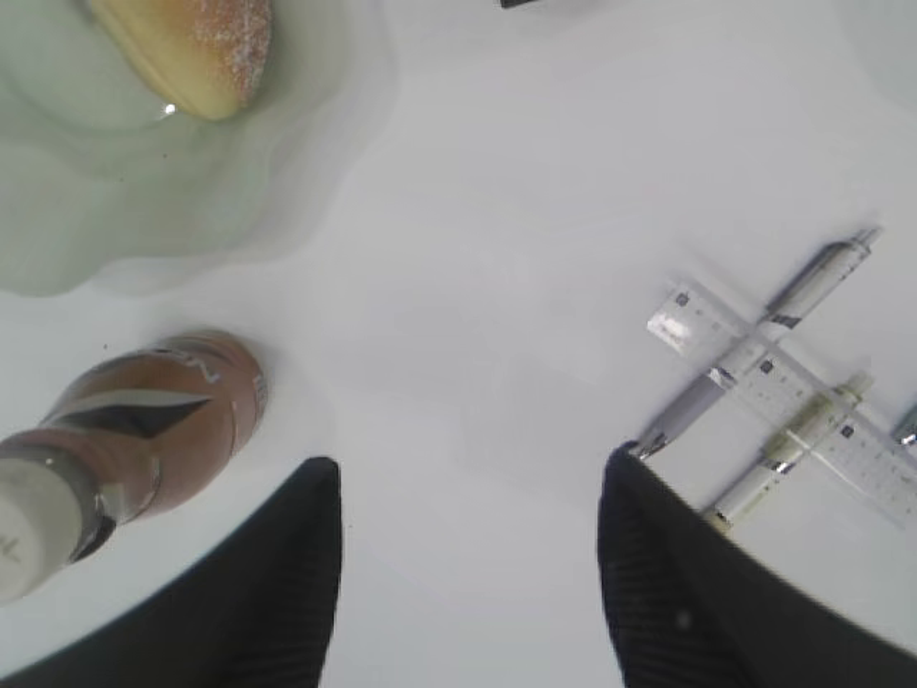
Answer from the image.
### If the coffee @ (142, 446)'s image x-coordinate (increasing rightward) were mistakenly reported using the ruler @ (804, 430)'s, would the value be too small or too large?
Too large.

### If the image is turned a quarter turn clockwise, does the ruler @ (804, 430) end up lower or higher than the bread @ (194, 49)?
Lower.

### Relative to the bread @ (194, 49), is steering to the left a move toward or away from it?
Toward.

